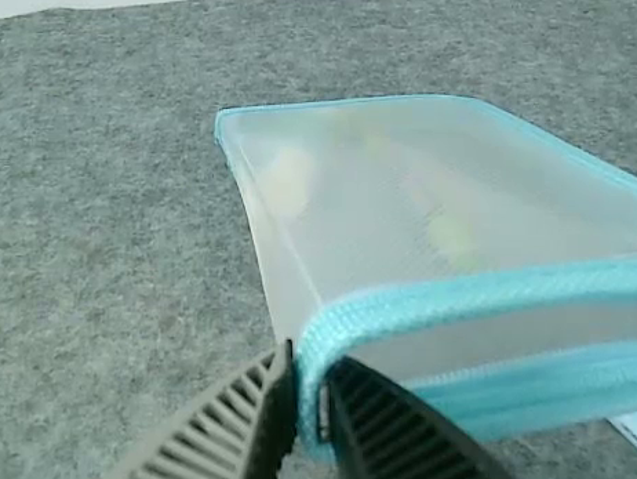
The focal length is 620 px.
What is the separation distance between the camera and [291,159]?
276mm

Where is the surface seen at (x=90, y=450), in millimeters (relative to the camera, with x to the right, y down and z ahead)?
(-82, 76, 229)

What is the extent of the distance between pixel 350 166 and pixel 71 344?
13.7 cm

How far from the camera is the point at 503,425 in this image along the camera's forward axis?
0.140 m

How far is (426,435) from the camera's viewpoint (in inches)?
3.81

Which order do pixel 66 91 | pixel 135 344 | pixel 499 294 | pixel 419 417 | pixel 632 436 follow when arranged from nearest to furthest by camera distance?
pixel 419 417 < pixel 499 294 < pixel 632 436 < pixel 135 344 < pixel 66 91

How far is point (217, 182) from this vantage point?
1.049 feet

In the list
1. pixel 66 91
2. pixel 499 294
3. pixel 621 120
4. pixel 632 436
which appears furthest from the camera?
pixel 66 91

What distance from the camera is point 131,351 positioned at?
0.256 metres

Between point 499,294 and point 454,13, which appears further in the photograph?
point 454,13

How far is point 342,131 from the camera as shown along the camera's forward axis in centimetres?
30.0

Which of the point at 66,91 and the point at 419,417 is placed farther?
the point at 66,91

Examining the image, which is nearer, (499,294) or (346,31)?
(499,294)

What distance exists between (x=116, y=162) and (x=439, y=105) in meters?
0.172

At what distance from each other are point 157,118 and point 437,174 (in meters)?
0.178

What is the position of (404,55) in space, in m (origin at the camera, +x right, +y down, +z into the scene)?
(0.053, -0.112, 0.380)

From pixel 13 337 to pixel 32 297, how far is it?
21mm

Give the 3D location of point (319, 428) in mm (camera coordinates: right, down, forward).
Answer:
(0, 38, 124)

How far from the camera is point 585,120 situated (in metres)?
0.320

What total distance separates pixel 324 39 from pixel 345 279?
0.247 metres

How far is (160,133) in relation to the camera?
352 mm

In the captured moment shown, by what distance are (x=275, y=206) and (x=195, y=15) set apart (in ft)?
0.802

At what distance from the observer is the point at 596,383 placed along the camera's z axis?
143mm
